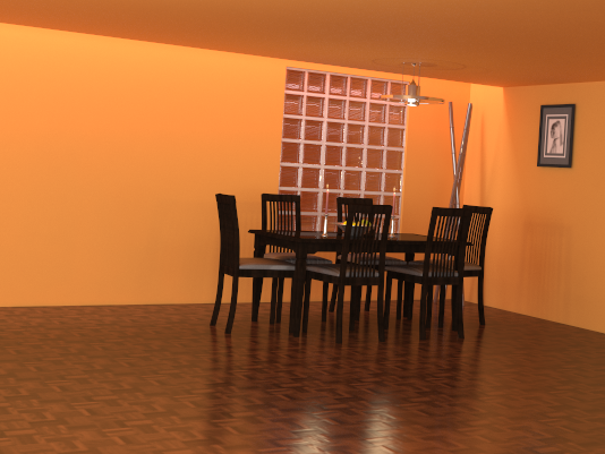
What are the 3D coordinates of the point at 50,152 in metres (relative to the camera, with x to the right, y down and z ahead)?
(-1.60, -0.48, 6.58)

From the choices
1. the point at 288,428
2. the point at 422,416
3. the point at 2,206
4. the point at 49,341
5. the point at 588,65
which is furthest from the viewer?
the point at 2,206

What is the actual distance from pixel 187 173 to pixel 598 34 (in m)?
3.26

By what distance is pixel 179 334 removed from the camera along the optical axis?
19.1ft

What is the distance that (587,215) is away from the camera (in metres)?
6.83

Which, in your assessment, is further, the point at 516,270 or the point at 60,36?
the point at 516,270

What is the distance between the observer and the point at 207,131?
23.1 feet

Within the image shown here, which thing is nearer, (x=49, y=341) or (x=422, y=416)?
(x=422, y=416)

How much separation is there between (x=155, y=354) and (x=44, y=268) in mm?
1749

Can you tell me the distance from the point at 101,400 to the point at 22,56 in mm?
3035

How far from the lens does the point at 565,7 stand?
4025mm

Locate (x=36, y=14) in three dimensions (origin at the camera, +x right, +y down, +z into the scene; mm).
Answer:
(-1412, -1141, 5477)

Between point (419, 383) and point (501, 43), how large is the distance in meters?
1.85

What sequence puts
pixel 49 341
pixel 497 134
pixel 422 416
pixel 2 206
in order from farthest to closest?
pixel 497 134
pixel 2 206
pixel 49 341
pixel 422 416

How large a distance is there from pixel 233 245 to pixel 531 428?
8.02ft

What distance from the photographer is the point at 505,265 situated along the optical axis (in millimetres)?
7607

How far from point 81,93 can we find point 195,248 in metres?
1.31

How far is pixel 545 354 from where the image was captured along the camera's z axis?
5.71 meters

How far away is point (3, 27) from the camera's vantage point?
6.39 metres

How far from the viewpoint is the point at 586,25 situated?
14.6 feet

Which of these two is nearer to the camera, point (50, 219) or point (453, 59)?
point (453, 59)

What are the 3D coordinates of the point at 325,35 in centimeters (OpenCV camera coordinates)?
(13, -105, 546)

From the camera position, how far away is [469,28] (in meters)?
4.81
